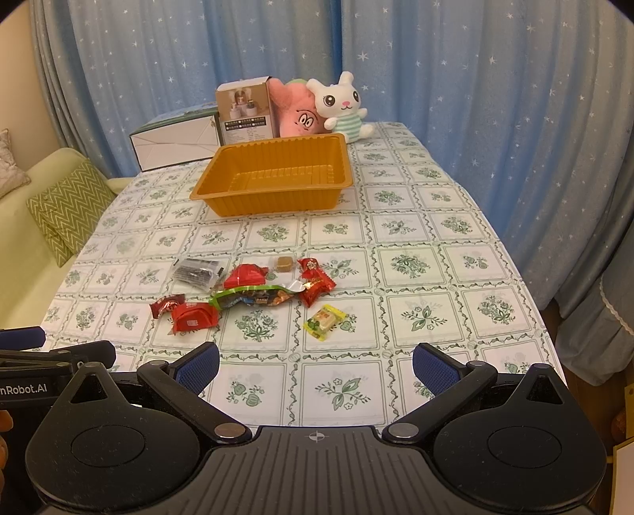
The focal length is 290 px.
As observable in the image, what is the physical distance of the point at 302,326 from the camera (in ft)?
1.119

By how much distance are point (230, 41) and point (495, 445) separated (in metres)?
1.154

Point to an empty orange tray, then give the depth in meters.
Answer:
(273,200), 0.470 meters

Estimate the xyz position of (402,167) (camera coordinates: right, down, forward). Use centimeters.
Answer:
(18.5, -22.8, 58.7)

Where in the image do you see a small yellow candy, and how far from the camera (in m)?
[325, 321], 0.329 m

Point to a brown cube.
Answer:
(284, 264)

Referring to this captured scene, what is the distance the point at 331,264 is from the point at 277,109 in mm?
506

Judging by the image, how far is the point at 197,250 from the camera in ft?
1.499

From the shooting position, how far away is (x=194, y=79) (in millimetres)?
851

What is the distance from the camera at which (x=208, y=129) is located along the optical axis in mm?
655

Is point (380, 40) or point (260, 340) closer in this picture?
point (260, 340)

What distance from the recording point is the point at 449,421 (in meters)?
0.061

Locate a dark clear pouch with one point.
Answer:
(196, 271)

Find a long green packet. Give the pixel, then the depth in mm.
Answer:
[253,297], 349 mm

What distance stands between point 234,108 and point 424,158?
47.8 cm

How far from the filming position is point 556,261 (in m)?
0.937

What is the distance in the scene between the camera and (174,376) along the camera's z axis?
3.44 inches

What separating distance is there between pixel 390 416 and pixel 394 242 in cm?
25.6

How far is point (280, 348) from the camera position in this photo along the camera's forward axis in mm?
322

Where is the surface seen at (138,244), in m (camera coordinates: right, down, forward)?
(-0.336, -0.055, 0.485)

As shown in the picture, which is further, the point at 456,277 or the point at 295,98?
the point at 295,98

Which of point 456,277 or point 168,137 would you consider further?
point 168,137
